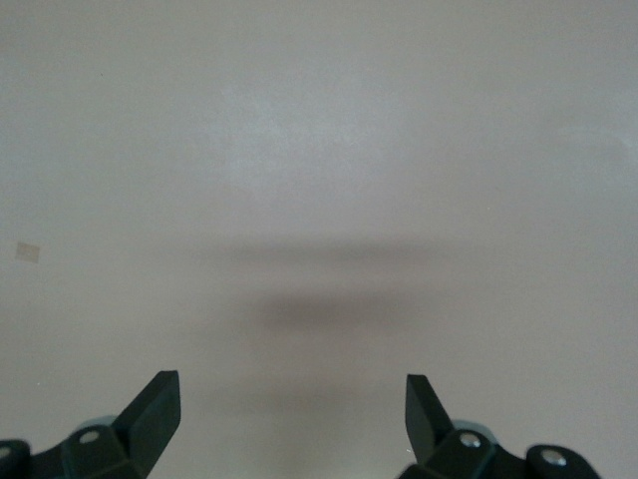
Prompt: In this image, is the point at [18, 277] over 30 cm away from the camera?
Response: Yes

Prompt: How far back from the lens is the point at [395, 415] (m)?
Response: That's 0.585 m.

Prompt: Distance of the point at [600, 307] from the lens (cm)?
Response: Maybe 57.3 cm.

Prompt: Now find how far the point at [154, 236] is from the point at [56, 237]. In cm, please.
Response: Looks like 13.4 cm.

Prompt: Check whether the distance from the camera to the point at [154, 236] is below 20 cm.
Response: No

